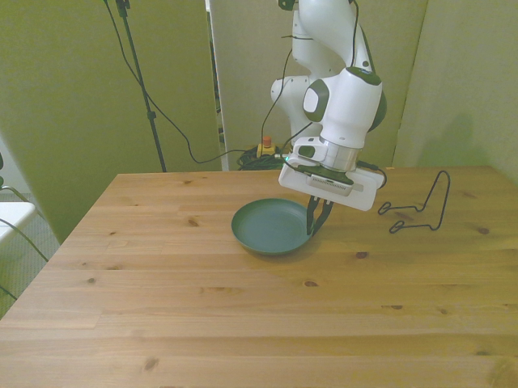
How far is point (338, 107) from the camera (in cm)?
55.4
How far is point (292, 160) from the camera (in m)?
0.63
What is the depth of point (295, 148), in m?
0.61
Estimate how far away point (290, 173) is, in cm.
64.5
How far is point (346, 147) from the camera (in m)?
0.57
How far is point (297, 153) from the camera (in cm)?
61.1
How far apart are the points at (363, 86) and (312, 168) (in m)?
0.18
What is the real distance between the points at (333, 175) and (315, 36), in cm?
33.7
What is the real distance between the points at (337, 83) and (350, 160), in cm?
14.1
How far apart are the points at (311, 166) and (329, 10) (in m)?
0.34
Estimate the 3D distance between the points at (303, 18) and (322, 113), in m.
0.26
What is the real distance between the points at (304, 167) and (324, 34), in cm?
31.3
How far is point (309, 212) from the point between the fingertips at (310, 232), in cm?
5.6
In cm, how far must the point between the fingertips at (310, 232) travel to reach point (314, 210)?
6.3
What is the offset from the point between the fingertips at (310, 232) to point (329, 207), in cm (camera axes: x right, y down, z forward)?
3.3, -5.9, -4.8
